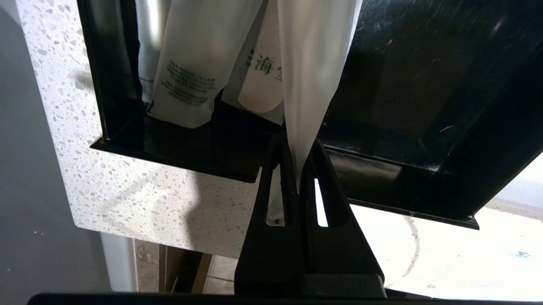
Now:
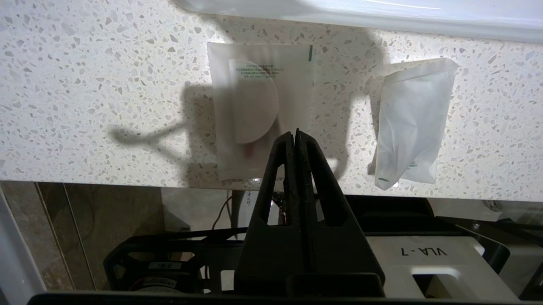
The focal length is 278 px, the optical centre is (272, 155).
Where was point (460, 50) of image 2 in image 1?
out of view
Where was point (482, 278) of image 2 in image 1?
out of view
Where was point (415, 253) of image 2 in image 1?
out of view
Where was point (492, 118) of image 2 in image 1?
out of view
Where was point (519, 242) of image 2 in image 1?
out of view
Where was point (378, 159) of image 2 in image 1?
out of view
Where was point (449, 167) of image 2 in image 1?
out of view
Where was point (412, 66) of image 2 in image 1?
out of view
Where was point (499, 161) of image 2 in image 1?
out of view
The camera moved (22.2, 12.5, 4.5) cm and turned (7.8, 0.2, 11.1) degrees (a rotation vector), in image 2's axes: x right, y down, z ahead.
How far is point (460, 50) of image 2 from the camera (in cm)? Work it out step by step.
Same point in image 1: out of view, so can't triangulate
Depth ≈ 18.1 cm
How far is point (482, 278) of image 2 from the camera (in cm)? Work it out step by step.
Same point in image 1: out of view, so can't triangulate
Depth ≈ 32.2 cm
